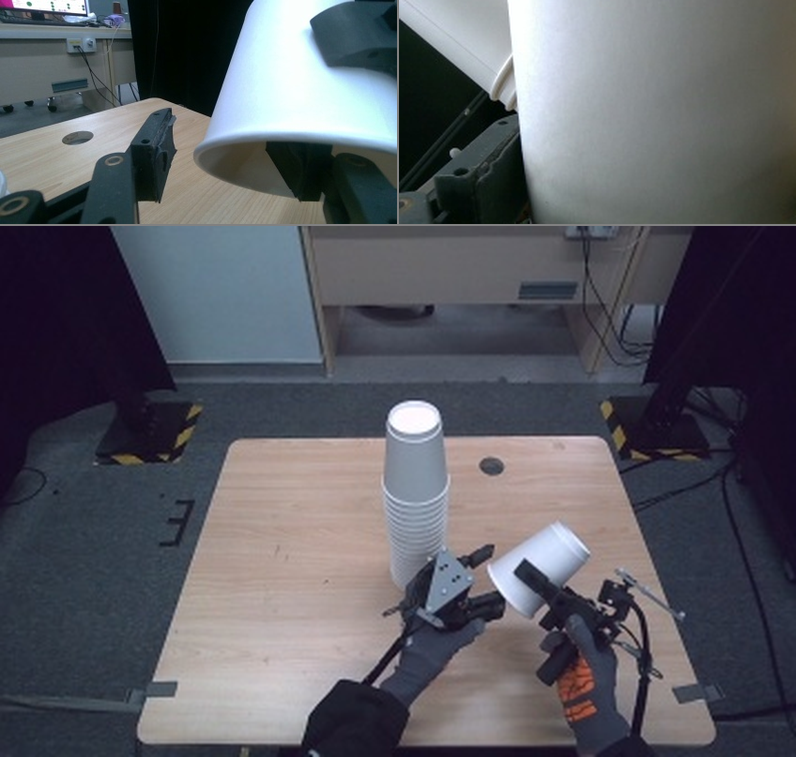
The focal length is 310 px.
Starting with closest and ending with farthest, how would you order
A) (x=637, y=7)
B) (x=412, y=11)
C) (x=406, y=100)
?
(x=637, y=7)
(x=412, y=11)
(x=406, y=100)

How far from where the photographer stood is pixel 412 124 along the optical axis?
128.5 cm

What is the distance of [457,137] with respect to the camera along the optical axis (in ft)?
4.424

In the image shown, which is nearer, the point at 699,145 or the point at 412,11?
the point at 699,145

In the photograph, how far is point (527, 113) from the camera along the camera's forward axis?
0.068m

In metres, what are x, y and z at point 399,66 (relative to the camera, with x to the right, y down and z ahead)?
(-0.788, -0.182, 1.307)

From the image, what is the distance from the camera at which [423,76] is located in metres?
1.340

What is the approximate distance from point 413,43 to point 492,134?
1.495 m

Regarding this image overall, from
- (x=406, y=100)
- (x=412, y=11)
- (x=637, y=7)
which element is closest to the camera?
(x=637, y=7)

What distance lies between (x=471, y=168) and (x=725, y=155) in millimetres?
51

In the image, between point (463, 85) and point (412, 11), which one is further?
point (463, 85)

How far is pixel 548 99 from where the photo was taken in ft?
0.202

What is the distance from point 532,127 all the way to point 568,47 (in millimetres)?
21

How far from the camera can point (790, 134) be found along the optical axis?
5.7cm

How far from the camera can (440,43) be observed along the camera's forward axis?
23.6 cm

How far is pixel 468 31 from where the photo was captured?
0.224 m

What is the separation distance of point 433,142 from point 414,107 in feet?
0.519

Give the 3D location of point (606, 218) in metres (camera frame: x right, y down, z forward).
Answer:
(0.002, 0.022, 0.063)

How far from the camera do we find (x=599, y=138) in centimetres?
5.8

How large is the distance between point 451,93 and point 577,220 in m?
1.451

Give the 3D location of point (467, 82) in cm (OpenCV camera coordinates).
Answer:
(-57.1, -13.2, 141.8)
